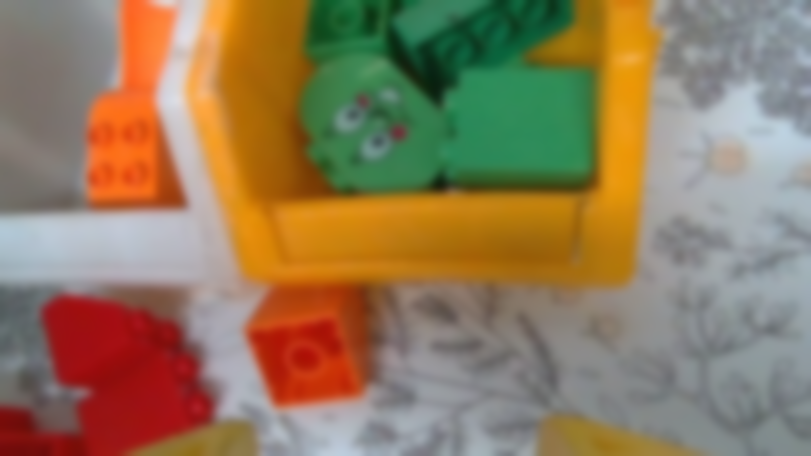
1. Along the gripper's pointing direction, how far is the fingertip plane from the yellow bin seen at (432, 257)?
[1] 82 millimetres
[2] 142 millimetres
1
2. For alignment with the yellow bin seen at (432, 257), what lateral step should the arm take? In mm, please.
Right: 12 millimetres.
